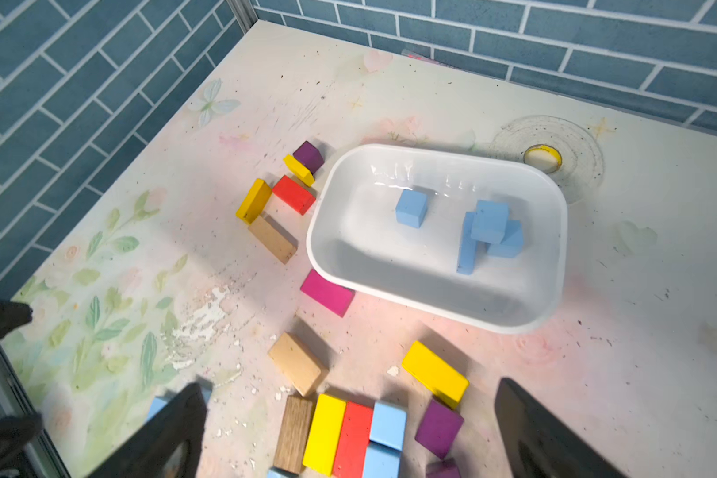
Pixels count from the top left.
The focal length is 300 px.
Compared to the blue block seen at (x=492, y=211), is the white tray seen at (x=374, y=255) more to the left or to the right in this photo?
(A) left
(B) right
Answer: (A) left
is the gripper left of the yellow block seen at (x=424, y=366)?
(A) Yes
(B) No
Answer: (A) Yes
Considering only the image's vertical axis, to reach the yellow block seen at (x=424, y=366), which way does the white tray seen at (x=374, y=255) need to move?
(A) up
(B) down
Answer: (B) down
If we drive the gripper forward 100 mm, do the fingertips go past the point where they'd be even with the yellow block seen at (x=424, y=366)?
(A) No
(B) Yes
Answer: (A) No
